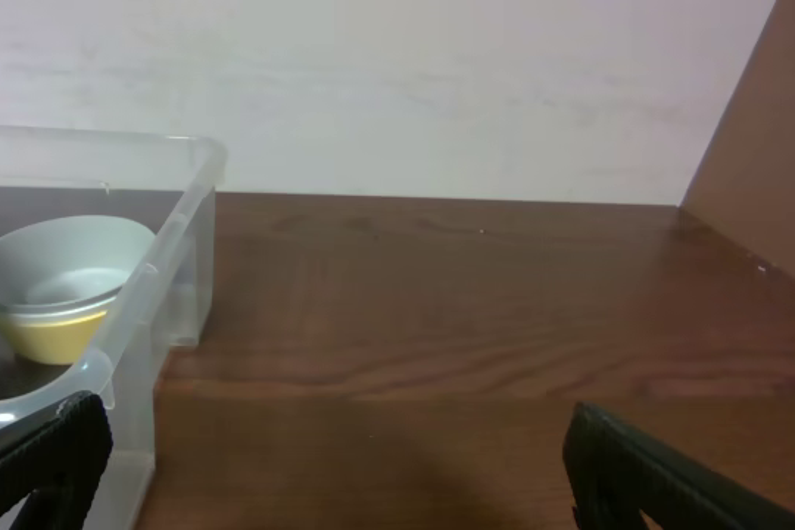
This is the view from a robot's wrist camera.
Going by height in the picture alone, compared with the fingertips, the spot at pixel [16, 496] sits lower.
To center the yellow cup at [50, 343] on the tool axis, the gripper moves 17.8 cm left and 10.0 cm down.
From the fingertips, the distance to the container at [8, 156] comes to 38.0 cm.
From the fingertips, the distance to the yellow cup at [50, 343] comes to 27.2 cm.
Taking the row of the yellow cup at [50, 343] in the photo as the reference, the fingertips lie below it.
